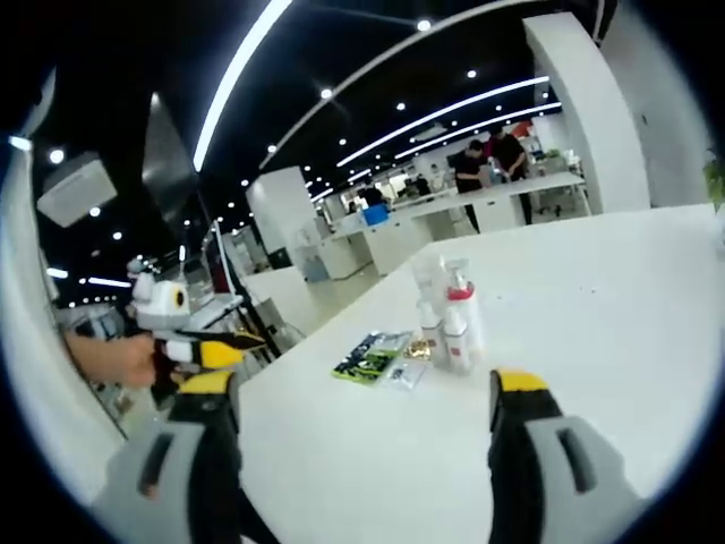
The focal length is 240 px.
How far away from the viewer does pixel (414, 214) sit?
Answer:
About 2.76 m.
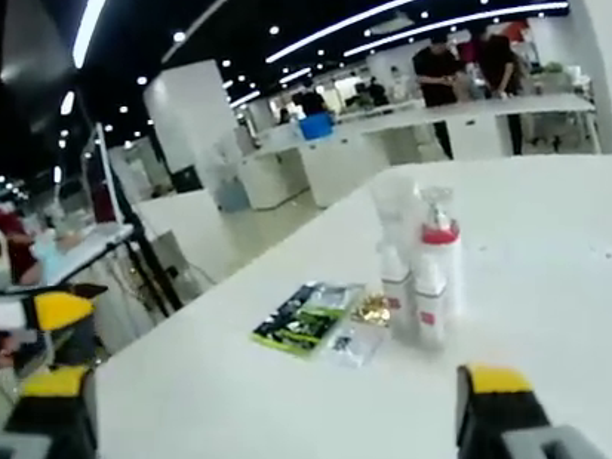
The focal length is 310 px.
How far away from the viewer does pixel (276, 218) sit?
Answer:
About 3.50 m.
